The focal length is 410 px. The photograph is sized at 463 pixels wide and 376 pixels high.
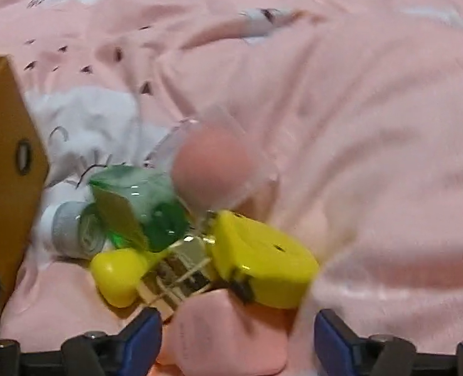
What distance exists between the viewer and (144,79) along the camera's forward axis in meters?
0.326

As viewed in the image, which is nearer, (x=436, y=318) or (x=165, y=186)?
(x=436, y=318)

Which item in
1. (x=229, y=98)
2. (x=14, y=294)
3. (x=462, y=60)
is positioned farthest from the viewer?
(x=229, y=98)

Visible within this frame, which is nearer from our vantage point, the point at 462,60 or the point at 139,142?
the point at 462,60

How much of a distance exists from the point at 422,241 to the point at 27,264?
0.840ft

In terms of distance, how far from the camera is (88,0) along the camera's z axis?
1.676 ft

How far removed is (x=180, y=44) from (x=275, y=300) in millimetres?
244

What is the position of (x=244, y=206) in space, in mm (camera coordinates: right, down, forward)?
(8, 11, 243)

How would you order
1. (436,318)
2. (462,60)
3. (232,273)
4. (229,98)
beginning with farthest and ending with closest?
(229,98) → (462,60) → (232,273) → (436,318)

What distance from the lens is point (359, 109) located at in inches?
8.93

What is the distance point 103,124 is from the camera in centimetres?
32.7

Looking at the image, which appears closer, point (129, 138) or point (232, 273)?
point (232, 273)

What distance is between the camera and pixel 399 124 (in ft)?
0.675

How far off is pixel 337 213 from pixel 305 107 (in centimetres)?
9.9

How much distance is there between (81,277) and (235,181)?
0.121 metres

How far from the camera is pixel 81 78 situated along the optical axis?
350mm

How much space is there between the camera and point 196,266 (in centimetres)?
21.5

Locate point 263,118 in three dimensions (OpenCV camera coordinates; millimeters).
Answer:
(22, -48, 283)

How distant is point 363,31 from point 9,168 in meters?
0.256

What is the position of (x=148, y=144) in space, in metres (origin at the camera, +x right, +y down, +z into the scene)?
(-0.062, -0.033, 0.309)

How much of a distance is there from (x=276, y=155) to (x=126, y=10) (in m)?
0.313

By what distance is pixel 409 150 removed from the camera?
0.191 metres

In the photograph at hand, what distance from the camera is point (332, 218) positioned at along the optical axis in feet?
0.644
